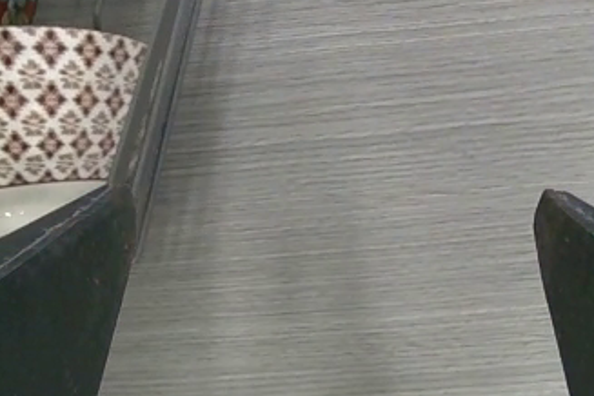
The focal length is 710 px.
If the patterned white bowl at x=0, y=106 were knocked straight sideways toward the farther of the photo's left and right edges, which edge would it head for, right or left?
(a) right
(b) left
(a) right

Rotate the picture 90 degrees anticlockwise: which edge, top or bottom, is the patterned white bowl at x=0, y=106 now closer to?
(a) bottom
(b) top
(a) bottom

